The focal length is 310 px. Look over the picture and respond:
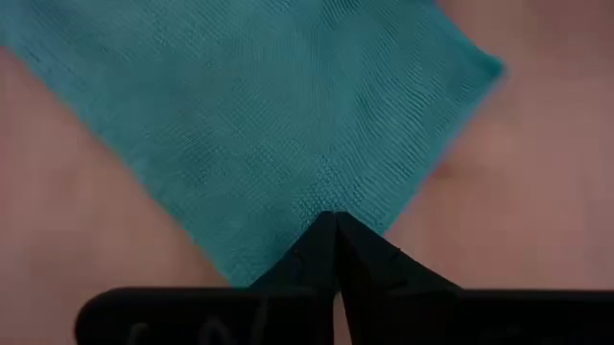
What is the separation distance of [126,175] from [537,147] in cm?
15.3

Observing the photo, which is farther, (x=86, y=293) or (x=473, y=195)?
(x=473, y=195)

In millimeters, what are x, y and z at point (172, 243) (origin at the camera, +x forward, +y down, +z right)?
(94, 21, -42)

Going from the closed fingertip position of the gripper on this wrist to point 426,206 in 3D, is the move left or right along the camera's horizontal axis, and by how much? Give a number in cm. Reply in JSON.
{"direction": "right", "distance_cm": 3.1}

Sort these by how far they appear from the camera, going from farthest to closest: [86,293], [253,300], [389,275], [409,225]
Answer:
1. [409,225]
2. [86,293]
3. [389,275]
4. [253,300]

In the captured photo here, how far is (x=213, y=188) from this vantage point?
0.102 m

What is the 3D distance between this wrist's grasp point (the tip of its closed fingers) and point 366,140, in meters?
0.033

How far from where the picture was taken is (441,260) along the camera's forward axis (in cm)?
10.7

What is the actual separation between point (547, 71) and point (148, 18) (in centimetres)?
16.3

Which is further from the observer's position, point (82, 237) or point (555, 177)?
point (555, 177)

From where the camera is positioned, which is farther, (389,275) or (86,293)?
(86,293)

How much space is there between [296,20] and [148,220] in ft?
0.281

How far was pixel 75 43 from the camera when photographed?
0.101m

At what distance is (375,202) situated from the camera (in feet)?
0.351

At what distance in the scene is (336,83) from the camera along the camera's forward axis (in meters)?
0.112

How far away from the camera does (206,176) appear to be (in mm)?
102

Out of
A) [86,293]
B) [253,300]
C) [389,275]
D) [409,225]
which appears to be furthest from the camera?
[409,225]

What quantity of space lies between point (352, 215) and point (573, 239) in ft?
0.296

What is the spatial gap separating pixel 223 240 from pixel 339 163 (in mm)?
46

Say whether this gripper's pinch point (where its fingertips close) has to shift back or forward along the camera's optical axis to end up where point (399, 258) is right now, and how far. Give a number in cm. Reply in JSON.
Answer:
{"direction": "back", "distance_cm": 3.9}

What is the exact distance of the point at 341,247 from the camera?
0.088 m

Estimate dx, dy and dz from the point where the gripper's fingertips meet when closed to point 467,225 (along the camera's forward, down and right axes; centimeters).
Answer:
(0.2, -0.1, 4.7)

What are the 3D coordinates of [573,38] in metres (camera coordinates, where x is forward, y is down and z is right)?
(0.143, -0.063, 0.122)

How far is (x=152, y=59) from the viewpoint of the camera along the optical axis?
10.5 cm

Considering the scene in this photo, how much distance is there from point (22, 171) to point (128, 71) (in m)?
0.043

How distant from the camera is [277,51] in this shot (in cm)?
11.1

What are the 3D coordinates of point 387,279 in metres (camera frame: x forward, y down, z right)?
(0.062, 0.021, 0.015)
